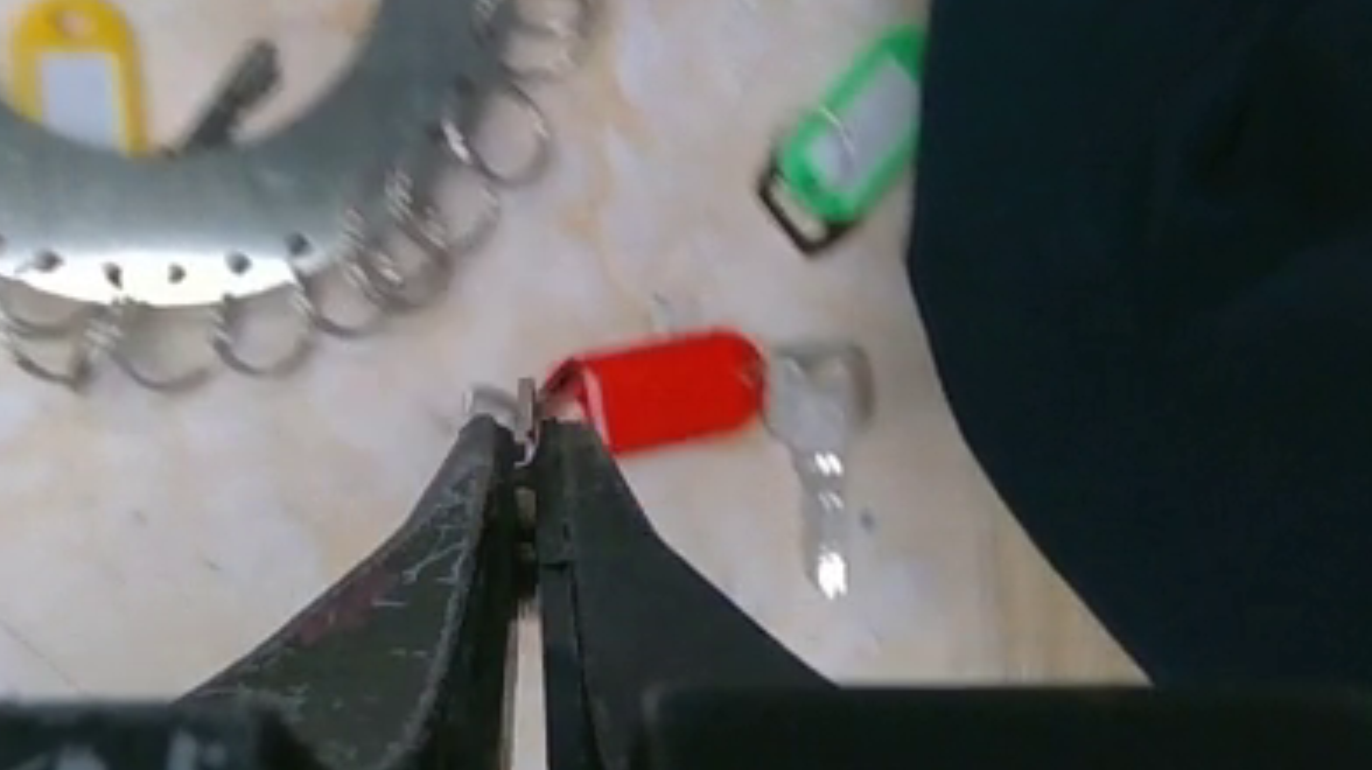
Q: Pushing a blind up over this picture from the bottom, which disappears first: the yellow tag at (71, 36) or the red-tagged key at (694, 386)?
A: The red-tagged key
Q: If this photo were mirrored left to right, would the yellow tag at (71, 36) end up on the right half?
A: Yes
Q: If this camera image were flipped horizontally once, which side of the green-tagged key at (848, 145) would the yellow tag at (71, 36) be on: right or left?
A: Right
